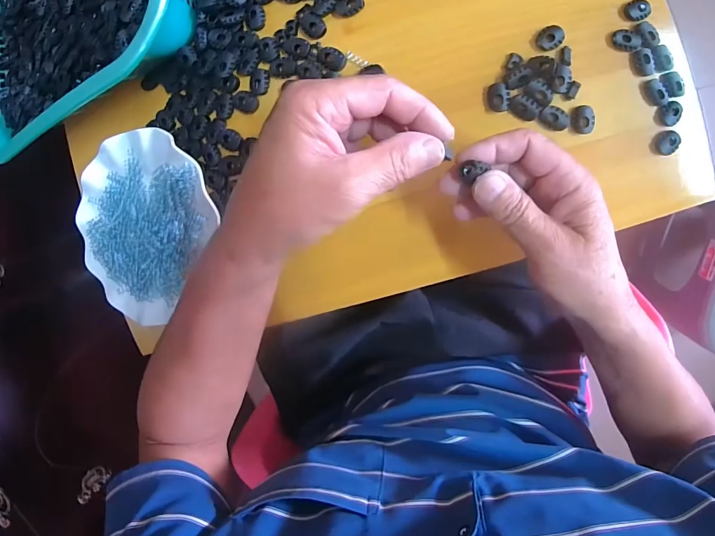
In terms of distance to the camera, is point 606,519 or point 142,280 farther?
point 142,280

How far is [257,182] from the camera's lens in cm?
20.2

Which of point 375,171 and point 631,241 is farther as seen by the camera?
point 631,241

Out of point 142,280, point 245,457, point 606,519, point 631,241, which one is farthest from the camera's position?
point 631,241

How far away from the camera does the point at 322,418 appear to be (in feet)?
1.53

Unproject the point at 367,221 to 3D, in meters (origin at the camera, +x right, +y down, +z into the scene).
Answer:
(0.007, -0.037, 0.345)

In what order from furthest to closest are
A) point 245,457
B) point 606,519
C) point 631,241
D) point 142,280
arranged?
point 631,241 > point 245,457 > point 142,280 > point 606,519

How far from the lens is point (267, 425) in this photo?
1.663ft

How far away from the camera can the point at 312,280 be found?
37.0cm

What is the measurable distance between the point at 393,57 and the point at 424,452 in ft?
1.01

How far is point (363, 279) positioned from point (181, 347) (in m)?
0.16

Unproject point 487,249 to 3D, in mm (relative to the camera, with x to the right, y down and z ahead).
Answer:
(100, -14, 325)

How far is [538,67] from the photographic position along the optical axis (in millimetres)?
265

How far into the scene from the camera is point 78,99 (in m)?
0.26

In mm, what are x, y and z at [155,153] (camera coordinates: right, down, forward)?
(-186, -99, 353)

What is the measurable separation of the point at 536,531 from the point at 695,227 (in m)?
0.60

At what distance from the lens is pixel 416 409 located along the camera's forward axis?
1.133 ft

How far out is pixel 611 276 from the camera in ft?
0.72

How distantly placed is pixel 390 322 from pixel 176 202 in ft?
0.74

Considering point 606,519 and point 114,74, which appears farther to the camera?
point 114,74

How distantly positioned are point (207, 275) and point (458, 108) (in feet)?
0.69

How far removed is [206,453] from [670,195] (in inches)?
17.26

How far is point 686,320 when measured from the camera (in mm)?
529
